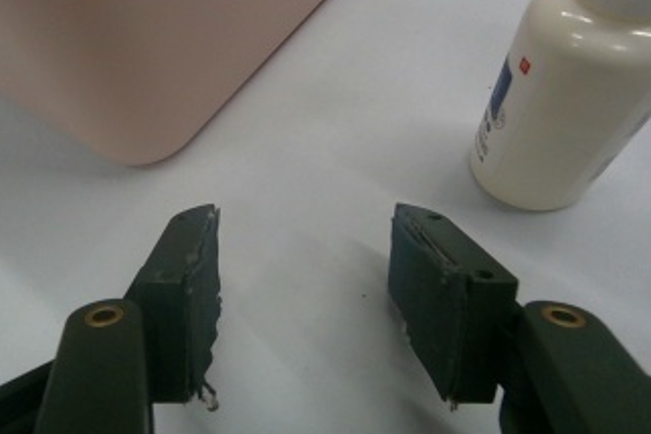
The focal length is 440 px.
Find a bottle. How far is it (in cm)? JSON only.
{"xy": [575, 91], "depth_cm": 8.5}
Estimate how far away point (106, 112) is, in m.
0.119
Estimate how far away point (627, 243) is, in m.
0.110
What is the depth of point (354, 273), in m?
0.117
